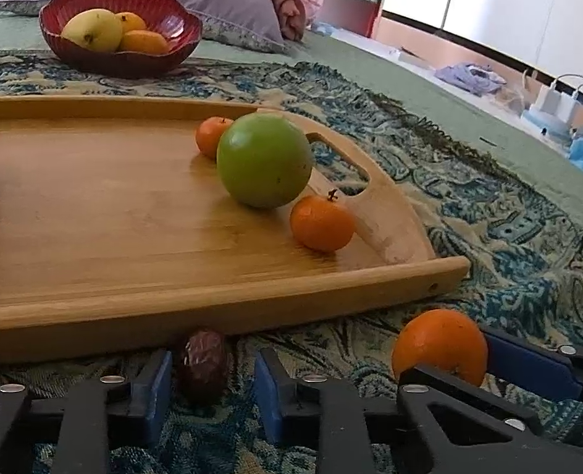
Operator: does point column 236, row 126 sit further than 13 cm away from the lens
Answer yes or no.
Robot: Yes
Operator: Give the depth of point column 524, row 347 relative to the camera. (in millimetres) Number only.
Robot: 168
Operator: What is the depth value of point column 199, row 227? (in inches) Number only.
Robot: 9.9
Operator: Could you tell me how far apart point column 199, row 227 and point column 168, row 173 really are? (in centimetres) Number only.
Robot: 6.4
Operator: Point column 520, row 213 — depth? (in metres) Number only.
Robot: 0.458
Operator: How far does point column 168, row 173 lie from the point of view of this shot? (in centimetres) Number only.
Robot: 29.6
